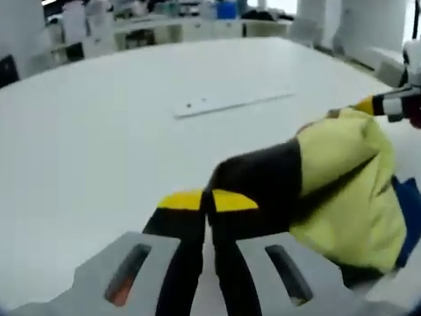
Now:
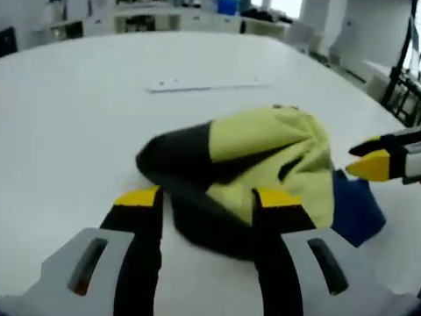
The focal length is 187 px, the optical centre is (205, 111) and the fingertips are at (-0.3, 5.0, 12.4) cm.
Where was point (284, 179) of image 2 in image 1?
[370, 205]
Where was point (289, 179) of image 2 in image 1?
[373, 204]
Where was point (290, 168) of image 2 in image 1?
[373, 191]
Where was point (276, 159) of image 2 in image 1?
[361, 182]
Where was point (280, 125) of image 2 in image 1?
[356, 138]
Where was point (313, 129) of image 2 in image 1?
[381, 139]
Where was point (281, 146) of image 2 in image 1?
[359, 165]
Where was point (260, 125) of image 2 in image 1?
[342, 142]
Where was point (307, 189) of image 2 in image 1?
[386, 211]
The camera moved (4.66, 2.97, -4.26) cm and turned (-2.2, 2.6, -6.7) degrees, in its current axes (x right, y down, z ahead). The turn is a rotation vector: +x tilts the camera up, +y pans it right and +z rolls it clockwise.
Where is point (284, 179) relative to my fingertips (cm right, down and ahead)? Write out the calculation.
In image 1: (370, 205)
Lens distortion: too large to triangulate
Estimated depth ~ 14.2 cm
Right of the camera ~ 6.8 cm
Down from the camera ~ 5.8 cm
Offset = (right, down, depth) - fingertips = (6.8, 5.8, 14.2) - (-0.3, 5.0, 12.4) = (7.1, 0.8, 1.8) cm
Would closing now pinch that exact spot? no
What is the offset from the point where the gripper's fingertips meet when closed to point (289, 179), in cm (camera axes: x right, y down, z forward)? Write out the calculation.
In image 1: (373, 204)
Lens distortion: too large to triangulate
Estimated depth ~ 14.0 cm
Right of the camera ~ 7.2 cm
Down from the camera ~ 5.8 cm
Offset = (right, down, depth) - fingertips = (7.2, 5.8, 14.0) - (-0.3, 5.0, 12.4) = (7.5, 0.8, 1.6) cm
Would closing now pinch that exact spot? no
